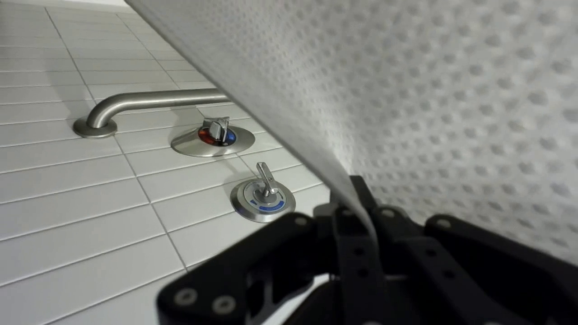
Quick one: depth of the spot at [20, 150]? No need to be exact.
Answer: roughly 60 cm
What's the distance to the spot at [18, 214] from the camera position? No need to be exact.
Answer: roughly 50 cm
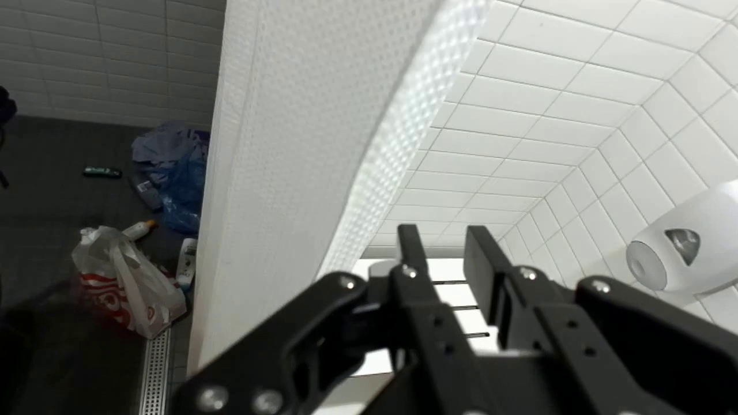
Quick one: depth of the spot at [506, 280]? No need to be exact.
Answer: roughly 13 cm
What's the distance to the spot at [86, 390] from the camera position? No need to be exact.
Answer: roughly 130 cm
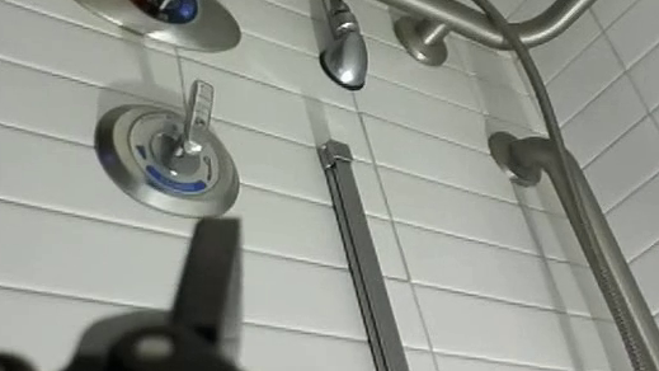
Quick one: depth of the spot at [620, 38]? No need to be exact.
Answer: roughly 121 cm
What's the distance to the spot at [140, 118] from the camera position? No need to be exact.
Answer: roughly 81 cm
